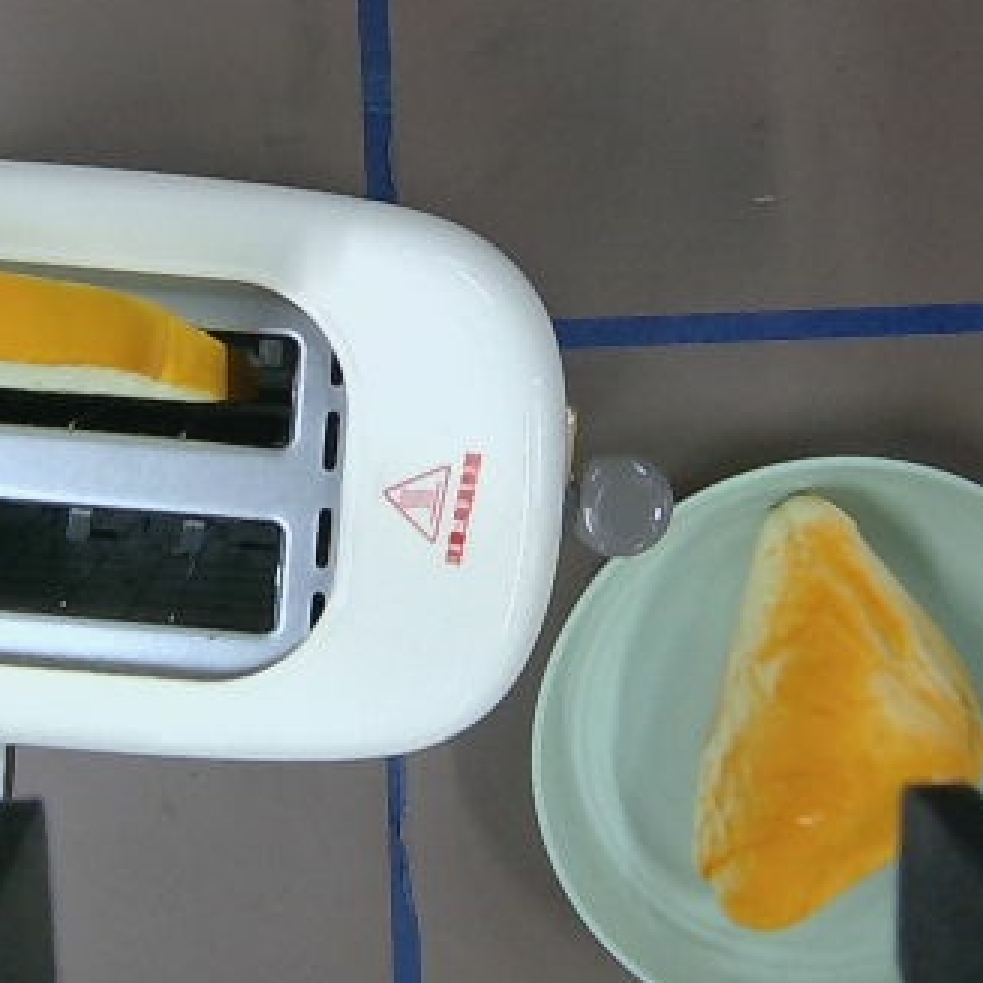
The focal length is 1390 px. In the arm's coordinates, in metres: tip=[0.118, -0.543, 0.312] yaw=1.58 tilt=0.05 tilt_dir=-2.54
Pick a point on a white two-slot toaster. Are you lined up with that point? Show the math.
White two-slot toaster: pixel (299, 569)
Where the gripper would land: (437, 549)
Error right in the picture ≈ -0.031 m
Error up in the picture ≈ -0.006 m
Picture right, in the arm's axes = (cos(yaw), sin(yaw)) = (cos(1.58), sin(1.58)) = (-0.009, 1.000)
Picture up, in the arm's axes = (-sin(yaw), cos(yaw)) = (-1.000, -0.009)
Move = error right × picture right + error up × picture up = -0.031 × (-0.009, 1.000) + (-0.006) × (-1.000, -0.009) = (0.006, -0.031) m
Goal = tip + move = (0.118, -0.543) + (0.006, -0.031) = (0.124, -0.574) m
Length of the move = √(0.006² + (-0.031)²) = 0.032 m
Lined up (within 0.02 m)? 0.032 ≥ 0.02, so no
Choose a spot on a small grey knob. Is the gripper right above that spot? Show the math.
Small grey knob: pixel (617, 497)
Where the gripper would land: (437, 549)
Error right in the picture ≈ 0.042 m
Error up in the picture ≈ 0.008 m
Picture right, in the arm's axes = (cos(yaw), sin(yaw)) = (cos(1.58), sin(1.58)) = (-0.009, 1.000)
Picture up, in the arm's axes = (-sin(yaw), cos(yaw)) = (-1.000, -0.009)
Move = error right × picture right + error up × picture up = 0.042 × (-0.009, 1.000) + 0.008 × (-1.000, -0.009) = (-0.008, 0.042) m
Goal = tip + move = (0.118, -0.543) + (-0.008, 0.042) = (0.110, -0.501) m
Length of the move = √((-0.008)² + 0.042²) = 0.043 m
Lined up (within 0.02 m)? 0.043 ≥ 0.02, so no
